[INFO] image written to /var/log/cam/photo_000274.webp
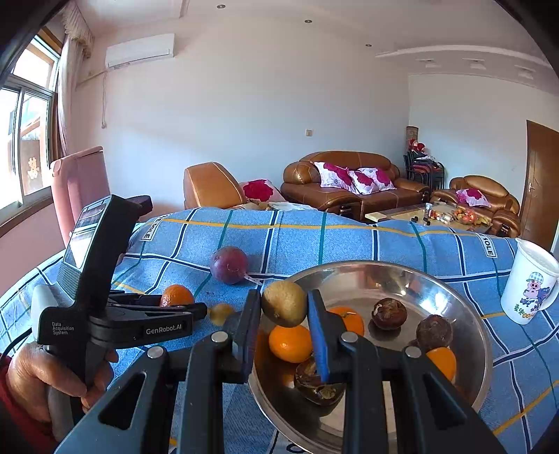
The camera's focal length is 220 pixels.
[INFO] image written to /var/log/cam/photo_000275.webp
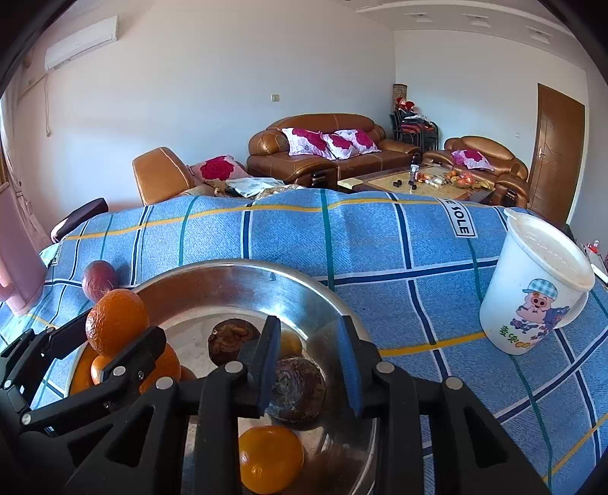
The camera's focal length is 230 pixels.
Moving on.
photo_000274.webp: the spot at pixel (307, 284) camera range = 241 mm
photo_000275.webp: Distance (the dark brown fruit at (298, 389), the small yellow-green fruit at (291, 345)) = 39 mm
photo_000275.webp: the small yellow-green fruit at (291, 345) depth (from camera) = 151 mm
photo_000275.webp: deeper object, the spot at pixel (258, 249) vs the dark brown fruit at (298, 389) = The spot at pixel (258, 249)
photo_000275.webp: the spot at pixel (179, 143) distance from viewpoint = 1848 mm
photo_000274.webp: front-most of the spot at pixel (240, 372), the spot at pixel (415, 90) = The spot at pixel (240, 372)
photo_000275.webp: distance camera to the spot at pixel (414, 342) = 166 mm
